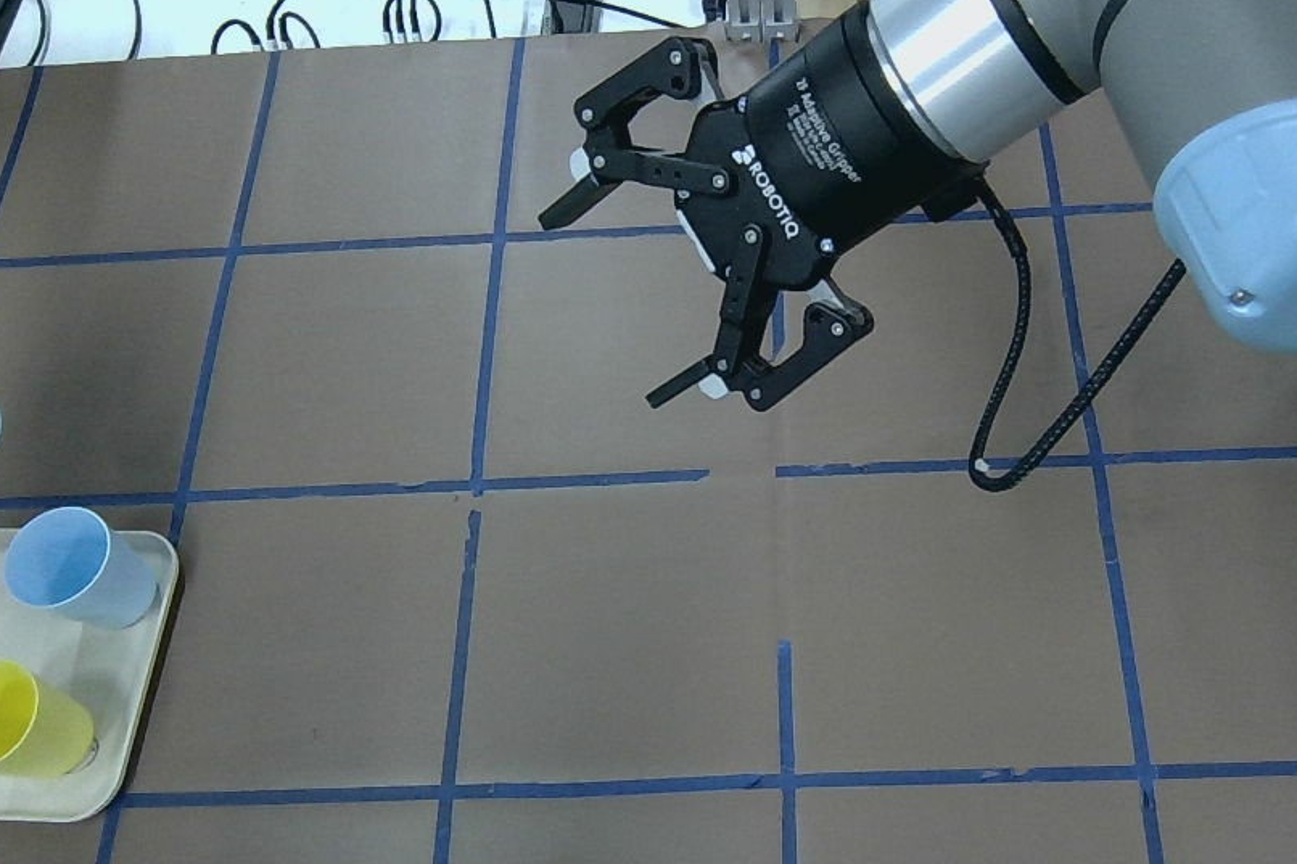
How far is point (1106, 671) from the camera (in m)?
0.806
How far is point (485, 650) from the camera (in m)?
0.835
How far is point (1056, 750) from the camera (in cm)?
78.6
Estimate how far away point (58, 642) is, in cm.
86.0
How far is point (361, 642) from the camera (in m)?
0.843
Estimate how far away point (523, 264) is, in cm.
98.4
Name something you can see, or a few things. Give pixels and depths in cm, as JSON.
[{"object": "black power adapter", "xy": [573, 2], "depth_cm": 118.5}]
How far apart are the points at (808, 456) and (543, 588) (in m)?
0.231
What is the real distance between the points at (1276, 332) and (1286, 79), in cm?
6.8
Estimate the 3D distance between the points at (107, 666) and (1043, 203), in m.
0.842
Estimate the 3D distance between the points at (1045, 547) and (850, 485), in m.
0.154
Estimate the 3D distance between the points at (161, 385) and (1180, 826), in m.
0.870
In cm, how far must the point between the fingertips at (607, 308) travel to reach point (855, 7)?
17.3
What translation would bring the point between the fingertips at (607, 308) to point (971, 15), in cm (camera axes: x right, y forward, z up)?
13.9, -13.6, 7.5
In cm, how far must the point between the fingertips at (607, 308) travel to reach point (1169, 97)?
26.7
